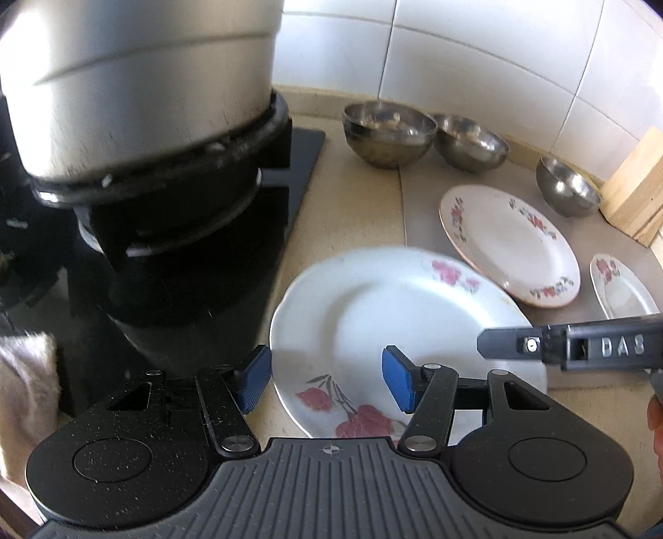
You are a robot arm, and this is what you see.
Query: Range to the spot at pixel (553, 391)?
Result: 18.5 centimetres
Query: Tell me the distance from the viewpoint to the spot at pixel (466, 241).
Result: 26.5 centimetres
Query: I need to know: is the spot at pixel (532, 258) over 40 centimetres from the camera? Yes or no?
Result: no
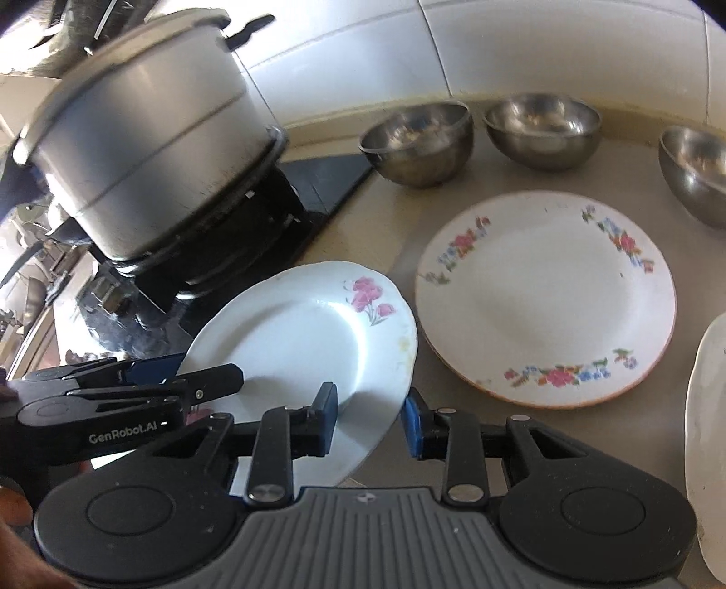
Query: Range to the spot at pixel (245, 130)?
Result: 28.1 centimetres
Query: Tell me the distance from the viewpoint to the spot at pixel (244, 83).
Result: 27.4 centimetres
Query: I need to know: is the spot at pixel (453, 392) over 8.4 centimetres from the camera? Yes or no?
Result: yes
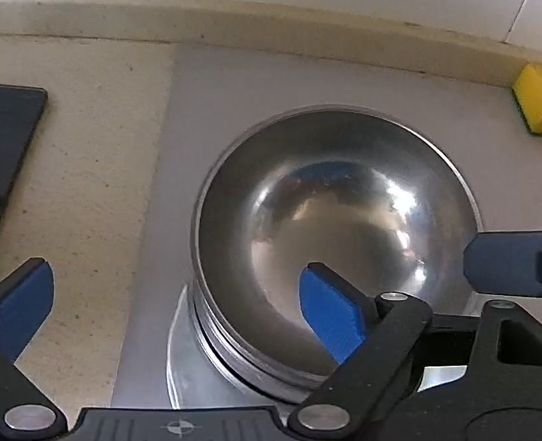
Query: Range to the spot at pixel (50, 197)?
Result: 29.9 centimetres
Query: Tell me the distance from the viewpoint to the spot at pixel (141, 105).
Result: 34.9 centimetres
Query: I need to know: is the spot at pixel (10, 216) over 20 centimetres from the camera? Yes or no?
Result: yes
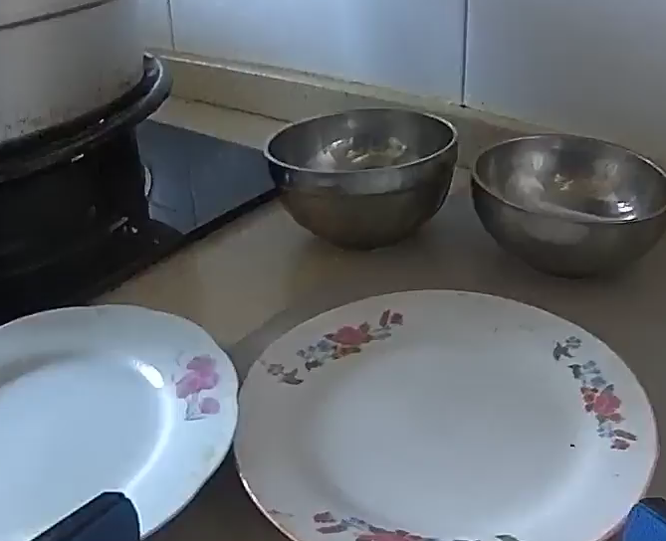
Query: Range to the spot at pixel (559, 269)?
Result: 38.6 centimetres
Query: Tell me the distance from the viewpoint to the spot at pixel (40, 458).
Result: 28.9 centimetres
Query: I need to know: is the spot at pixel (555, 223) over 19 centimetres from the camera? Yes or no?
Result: yes
